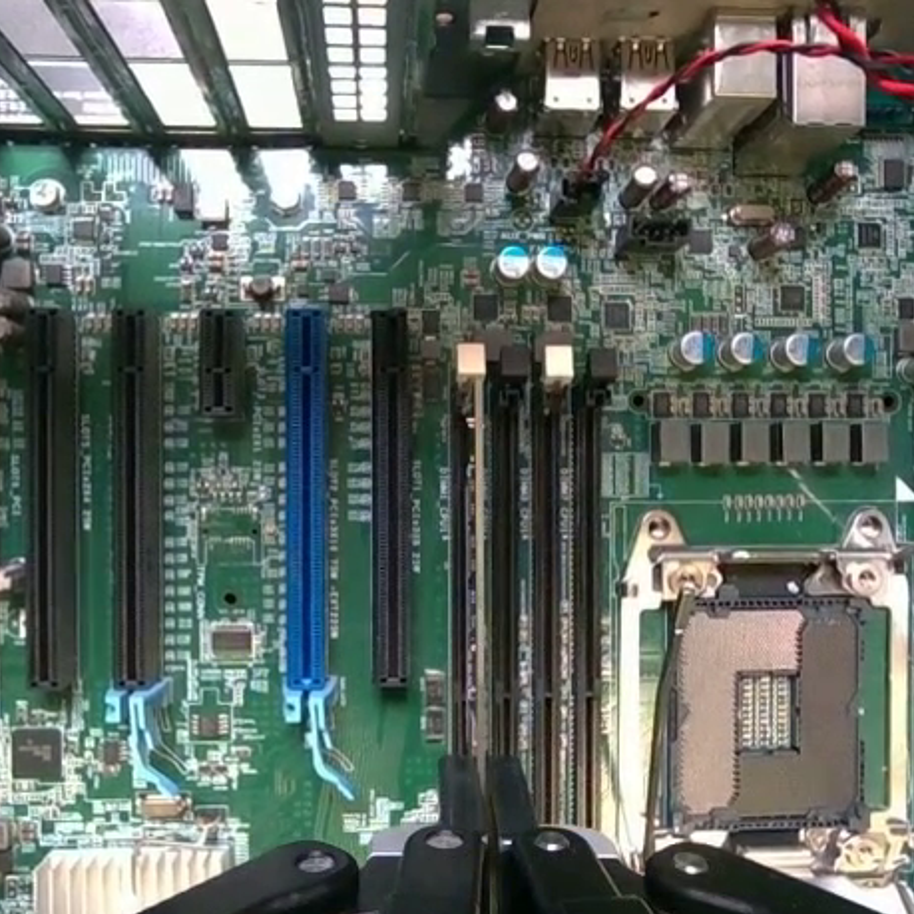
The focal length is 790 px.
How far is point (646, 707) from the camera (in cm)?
19.8
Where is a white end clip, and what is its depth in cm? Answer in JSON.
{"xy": [472, 365], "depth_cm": 17.8}
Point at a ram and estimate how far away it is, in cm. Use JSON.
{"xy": [476, 578], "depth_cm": 19.0}
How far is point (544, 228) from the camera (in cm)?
19.8
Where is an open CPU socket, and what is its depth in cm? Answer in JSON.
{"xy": [771, 697], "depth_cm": 19.9}
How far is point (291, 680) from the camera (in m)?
0.19
